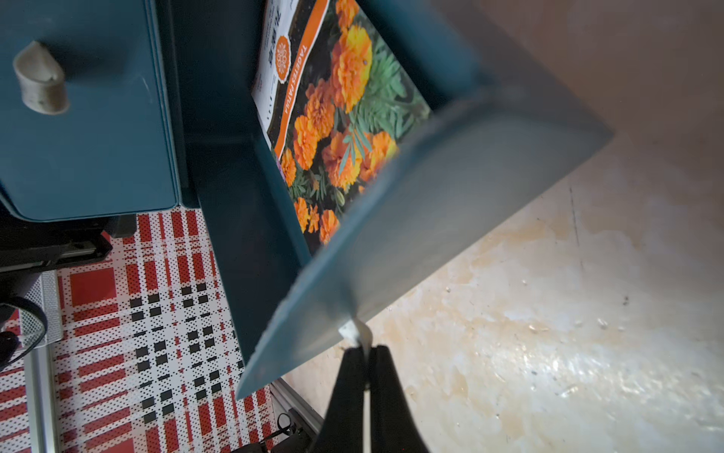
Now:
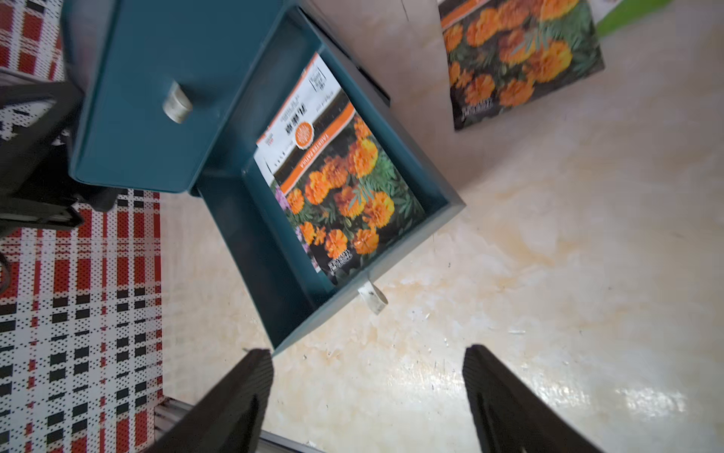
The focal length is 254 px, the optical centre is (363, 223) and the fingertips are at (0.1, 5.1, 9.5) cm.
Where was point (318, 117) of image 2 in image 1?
[293, 20]
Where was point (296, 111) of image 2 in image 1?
[274, 23]
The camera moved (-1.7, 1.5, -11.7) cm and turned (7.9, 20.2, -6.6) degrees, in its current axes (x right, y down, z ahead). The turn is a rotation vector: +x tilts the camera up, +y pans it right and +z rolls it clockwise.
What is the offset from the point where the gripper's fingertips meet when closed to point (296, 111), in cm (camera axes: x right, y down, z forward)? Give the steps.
In image 1: (274, 23)
Lens distortion: small
With the camera's turn undone = (274, 23) rotated by (-7.9, -20.2, 6.6) degrees = (197, 30)
Shift in x = 197 - 296 = -99 px
Pixels from centre = 197 - 363 = -166 px
Depth = (focal length * move right - pixels from centre * move ahead) / shift = (254 * (-1.7) - (-166) * (-11.7)) / (-99) = (-431.8 - 1942.2) / (-99) = -2374 / (-99) = 24.0 cm
Right of the camera: about -6.3 cm
Down from the camera: about -9.8 cm
From the fingertips = (right, down, depth) - fingertips = (-6.3, -9.8, 24.0) - (0.1, 5.1, 9.5) = (-6.4, -14.9, 14.5) cm
If I closed now, would that point be between the fingertips? no
